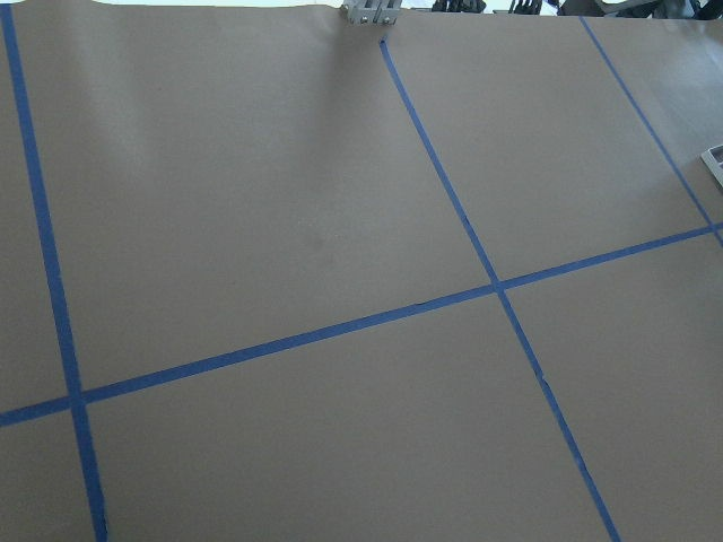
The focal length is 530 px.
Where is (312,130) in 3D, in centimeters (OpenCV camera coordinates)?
(-5.3, -15.4, 56.4)

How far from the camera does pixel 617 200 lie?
685 millimetres

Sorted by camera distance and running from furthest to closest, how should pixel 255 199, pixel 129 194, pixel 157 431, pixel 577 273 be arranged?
1. pixel 577 273
2. pixel 255 199
3. pixel 129 194
4. pixel 157 431

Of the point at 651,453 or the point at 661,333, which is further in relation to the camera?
the point at 661,333

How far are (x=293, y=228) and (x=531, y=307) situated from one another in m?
0.266

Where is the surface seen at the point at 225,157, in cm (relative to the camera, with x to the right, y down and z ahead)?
(-13.4, -11.4, 51.4)

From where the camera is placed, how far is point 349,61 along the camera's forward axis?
628 mm

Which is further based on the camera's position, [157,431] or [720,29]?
[720,29]

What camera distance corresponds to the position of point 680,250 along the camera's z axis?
68.6 centimetres

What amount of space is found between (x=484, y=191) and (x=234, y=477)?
0.406 m

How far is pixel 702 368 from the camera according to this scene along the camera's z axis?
60.7 centimetres

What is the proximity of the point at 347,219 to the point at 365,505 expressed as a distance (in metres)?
0.265

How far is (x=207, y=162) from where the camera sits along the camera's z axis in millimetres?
504

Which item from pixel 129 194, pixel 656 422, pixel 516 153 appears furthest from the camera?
pixel 516 153

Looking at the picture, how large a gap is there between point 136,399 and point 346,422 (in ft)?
0.546

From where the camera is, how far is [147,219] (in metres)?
0.460

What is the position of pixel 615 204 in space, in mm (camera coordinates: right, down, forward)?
(327, -90, 680)

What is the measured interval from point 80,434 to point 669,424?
0.559 meters

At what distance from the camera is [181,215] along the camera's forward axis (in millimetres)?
472

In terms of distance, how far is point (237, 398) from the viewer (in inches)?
16.59

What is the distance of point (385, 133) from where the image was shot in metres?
0.598

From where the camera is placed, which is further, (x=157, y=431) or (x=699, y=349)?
(x=699, y=349)

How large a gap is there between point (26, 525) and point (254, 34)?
51.5 centimetres
